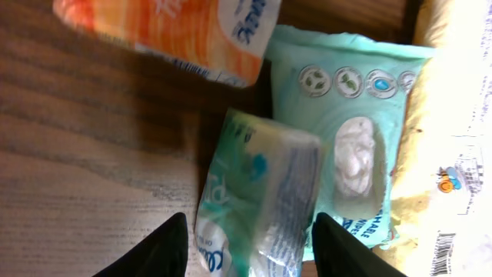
Input: Would the pale green soft plastic pouch at 344,75 need to move right or left in this photo to end up aligned with the gripper?
Output: left
Input: Can you tell me if the small orange packet at 209,35 is right or left of the pale green soft plastic pouch at 344,75 in this shot?
Output: left
Input: Should the gripper move down or up in the image if it needs to close in on the small orange packet at 209,35?
Output: up
Input: In the photo, which way is away from the pale green soft plastic pouch at 344,75 for the gripper, vertically speaking?
Output: down
